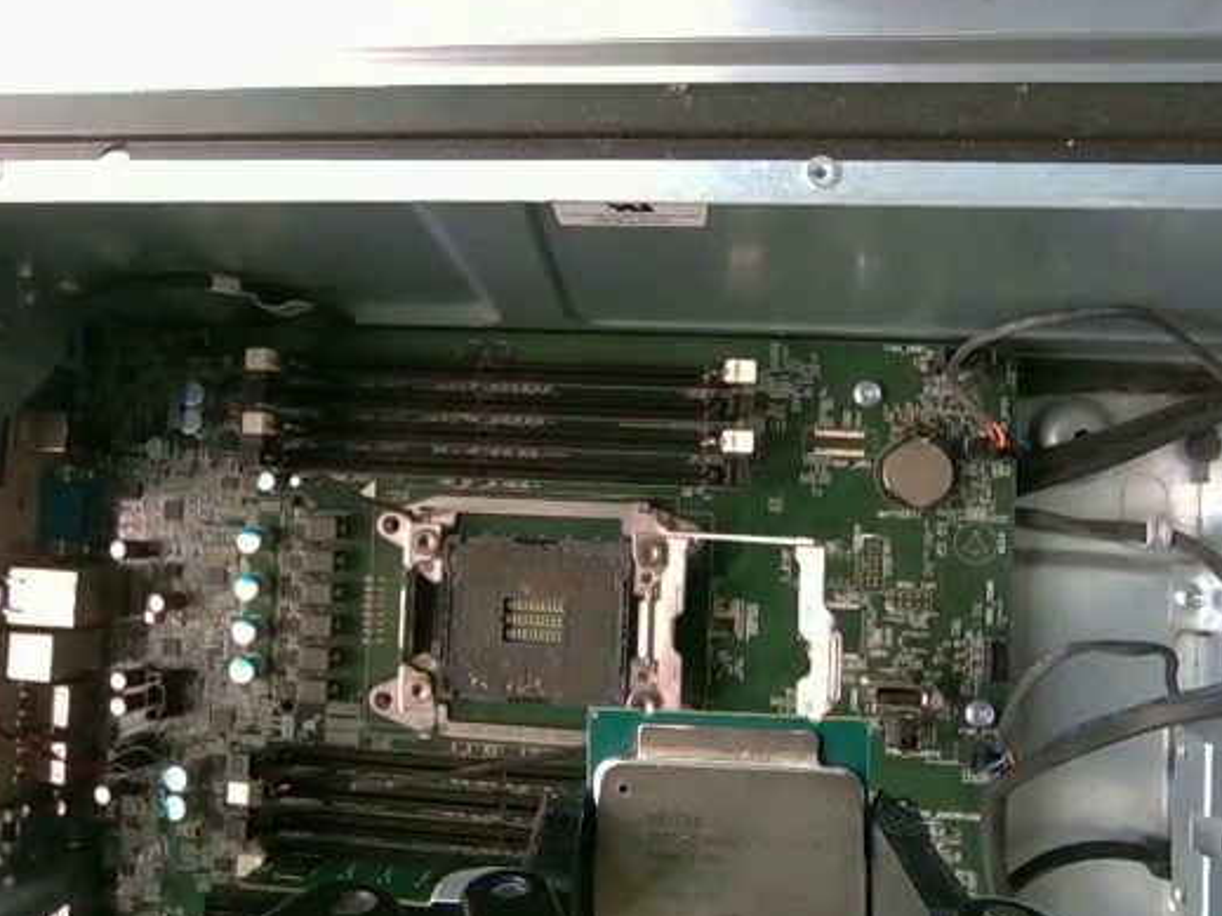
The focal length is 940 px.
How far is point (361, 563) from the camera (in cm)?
30.2
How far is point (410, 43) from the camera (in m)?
0.324
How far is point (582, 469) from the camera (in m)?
0.292
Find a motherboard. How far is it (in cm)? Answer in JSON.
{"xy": [406, 547], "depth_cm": 29.7}
